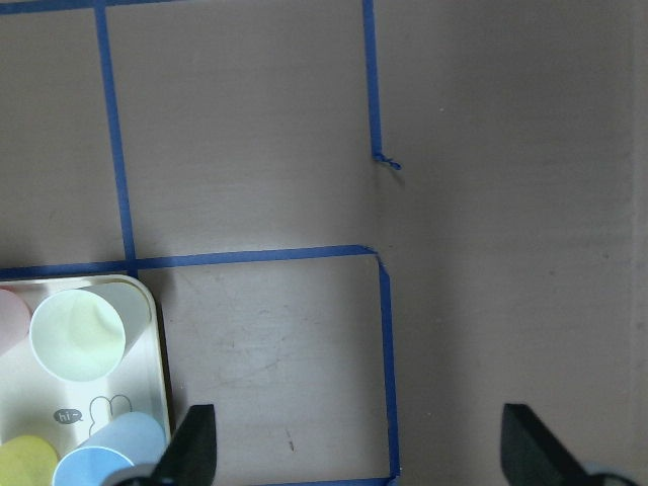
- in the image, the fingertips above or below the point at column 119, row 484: above
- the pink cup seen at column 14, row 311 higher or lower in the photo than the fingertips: higher
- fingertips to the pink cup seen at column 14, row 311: 374 millimeters
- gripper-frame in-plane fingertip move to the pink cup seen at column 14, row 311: 283 millimeters to the left, 26 millimeters down
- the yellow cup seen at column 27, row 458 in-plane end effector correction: 288 millimeters to the left, 166 millimeters down
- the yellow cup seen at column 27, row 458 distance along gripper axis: 253 millimeters
